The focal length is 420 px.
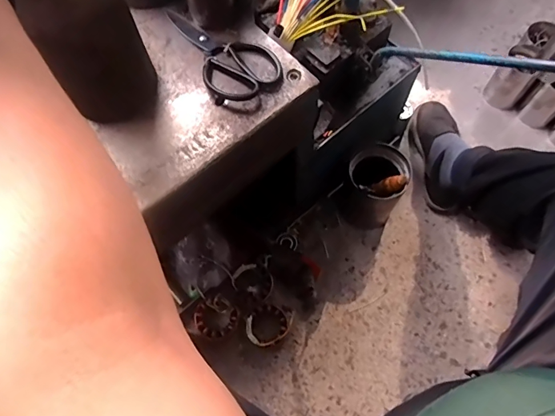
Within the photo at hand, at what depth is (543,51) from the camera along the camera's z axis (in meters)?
0.960

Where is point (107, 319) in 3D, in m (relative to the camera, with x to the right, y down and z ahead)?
(-0.067, 0.044, 0.164)

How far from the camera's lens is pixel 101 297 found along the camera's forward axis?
0.548 feet

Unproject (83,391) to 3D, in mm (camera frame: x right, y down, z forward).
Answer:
(-69, 66, 149)

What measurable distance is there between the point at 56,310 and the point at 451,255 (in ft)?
2.869

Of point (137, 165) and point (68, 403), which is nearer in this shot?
point (68, 403)

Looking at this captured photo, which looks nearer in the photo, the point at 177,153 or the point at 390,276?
the point at 177,153

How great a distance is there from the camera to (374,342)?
827mm

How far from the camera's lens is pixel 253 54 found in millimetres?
559

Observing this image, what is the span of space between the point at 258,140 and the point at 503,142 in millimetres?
616

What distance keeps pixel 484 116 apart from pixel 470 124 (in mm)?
37

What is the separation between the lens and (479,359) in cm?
81.6

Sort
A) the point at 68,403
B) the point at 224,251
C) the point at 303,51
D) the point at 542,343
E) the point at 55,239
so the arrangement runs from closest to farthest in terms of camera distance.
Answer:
the point at 68,403 → the point at 55,239 → the point at 542,343 → the point at 303,51 → the point at 224,251

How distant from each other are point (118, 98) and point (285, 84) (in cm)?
20.8

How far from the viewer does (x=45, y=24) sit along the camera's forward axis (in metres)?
0.370

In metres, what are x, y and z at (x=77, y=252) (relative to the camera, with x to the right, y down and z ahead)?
(-0.081, 0.018, 0.169)

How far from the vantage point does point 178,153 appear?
504mm

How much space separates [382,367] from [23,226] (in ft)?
2.558

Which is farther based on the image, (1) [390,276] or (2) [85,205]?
(1) [390,276]

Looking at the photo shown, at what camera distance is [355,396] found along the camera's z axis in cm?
79.9

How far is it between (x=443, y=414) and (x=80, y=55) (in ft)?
1.554

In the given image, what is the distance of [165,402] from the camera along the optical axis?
0.525 ft

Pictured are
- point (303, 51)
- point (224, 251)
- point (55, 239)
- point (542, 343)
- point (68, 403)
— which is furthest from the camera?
point (224, 251)
